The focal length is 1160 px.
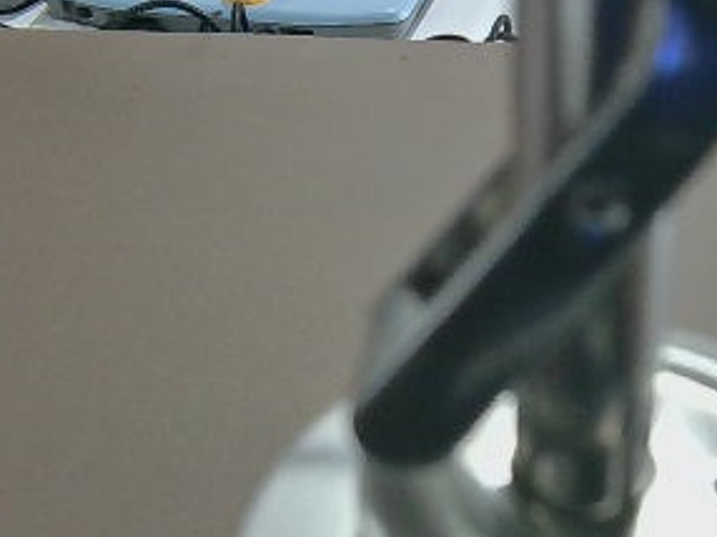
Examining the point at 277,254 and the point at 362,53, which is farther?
the point at 362,53

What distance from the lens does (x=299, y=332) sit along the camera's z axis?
1.330 ft

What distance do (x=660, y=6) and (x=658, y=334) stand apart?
39mm

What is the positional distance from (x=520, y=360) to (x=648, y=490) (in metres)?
0.03

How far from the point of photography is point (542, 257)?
0.12 meters

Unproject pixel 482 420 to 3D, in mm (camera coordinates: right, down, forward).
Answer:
(15, 18, 136)

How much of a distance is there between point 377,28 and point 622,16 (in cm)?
78.9

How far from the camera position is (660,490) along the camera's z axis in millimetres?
144

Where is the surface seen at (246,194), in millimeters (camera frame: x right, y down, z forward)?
(-46, -31, 494)

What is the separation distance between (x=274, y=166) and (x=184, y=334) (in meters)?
0.13

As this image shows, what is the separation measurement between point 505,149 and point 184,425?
0.768ft

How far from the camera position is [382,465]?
0.14m

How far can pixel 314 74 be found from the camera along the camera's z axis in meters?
0.61

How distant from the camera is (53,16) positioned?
0.96 m

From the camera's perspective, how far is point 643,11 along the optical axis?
114 millimetres

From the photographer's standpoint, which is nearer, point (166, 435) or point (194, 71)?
point (166, 435)

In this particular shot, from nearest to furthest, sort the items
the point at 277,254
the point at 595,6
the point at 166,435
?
the point at 595,6, the point at 166,435, the point at 277,254

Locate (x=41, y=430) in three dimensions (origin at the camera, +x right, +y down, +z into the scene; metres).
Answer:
(-0.096, 0.049, 0.361)

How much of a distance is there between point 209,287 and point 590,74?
0.32 meters

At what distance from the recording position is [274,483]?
0.17m

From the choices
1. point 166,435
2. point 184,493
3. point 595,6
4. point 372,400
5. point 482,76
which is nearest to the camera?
point 595,6

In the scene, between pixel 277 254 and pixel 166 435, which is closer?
pixel 166 435

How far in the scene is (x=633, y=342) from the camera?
0.13 meters
